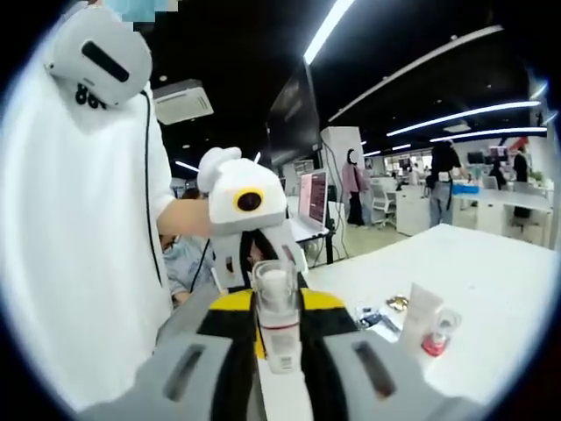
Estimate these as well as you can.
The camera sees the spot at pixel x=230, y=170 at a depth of 16cm.
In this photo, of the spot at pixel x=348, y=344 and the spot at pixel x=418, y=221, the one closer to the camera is the spot at pixel x=348, y=344.
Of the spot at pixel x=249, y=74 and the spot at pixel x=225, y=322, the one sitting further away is the spot at pixel x=249, y=74.
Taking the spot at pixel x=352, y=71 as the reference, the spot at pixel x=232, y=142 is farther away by 252cm.
